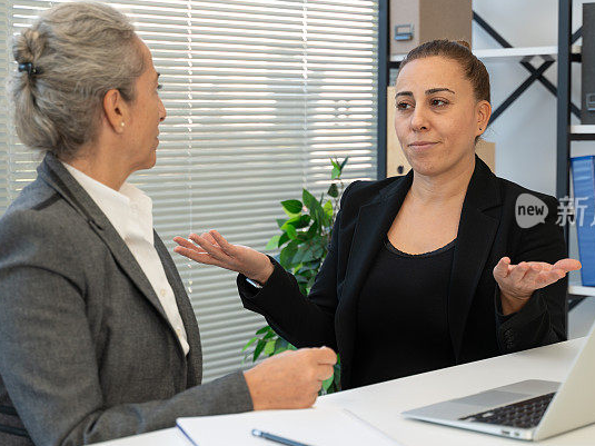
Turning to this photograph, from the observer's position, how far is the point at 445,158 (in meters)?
2.05

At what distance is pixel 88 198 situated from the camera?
1.42 m

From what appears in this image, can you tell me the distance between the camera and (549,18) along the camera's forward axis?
11.3 feet

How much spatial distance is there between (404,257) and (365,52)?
197 centimetres

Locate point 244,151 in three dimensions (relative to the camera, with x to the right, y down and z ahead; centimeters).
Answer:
(-19, -25, 341)

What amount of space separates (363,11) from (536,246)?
2085mm

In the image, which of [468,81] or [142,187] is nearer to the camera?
[468,81]

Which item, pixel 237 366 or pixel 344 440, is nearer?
pixel 344 440

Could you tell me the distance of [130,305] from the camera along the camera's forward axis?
1.39 metres

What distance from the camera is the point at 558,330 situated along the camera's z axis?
6.39 feet

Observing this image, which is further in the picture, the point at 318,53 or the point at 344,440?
the point at 318,53

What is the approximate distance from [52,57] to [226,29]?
6.40ft

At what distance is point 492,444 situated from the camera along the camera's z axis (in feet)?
3.91

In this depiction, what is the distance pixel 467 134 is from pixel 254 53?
150 cm

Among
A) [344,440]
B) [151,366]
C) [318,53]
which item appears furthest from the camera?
[318,53]

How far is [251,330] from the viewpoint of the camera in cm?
349

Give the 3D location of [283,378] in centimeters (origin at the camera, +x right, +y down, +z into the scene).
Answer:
(-2, 21, 130)

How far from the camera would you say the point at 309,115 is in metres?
3.65

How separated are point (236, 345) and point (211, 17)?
1152 millimetres

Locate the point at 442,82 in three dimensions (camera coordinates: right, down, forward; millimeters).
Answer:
(317, -308, 2094)

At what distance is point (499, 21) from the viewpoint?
3585mm

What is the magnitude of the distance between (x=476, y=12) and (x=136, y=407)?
2.75 m

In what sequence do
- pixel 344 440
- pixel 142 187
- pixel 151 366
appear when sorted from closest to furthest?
1. pixel 344 440
2. pixel 151 366
3. pixel 142 187
